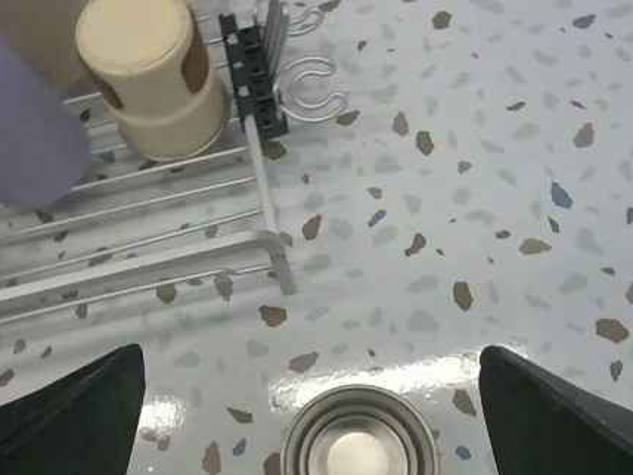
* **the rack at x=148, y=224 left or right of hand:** Left
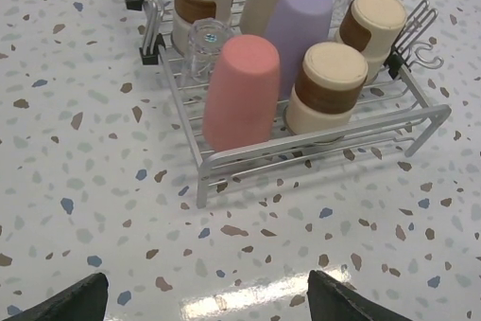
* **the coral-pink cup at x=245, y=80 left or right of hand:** Right
